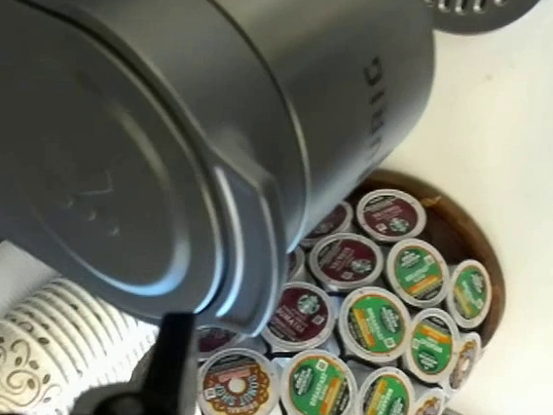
What's the camera's distance to the lid at 61,154?

22.4 cm

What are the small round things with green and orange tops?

Single-serve coffee pods

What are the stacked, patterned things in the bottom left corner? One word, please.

Cups

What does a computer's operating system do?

It manages the computer's hardware and lets other programs run on it.

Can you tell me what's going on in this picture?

A dark grey Keurig machine is seen from above on a white surface, beside a round brown container full of coffee pods and some stacked patterned cups.

Camera-wise, the point at 376,1 or the point at 491,275, which is closer?

The point at 376,1

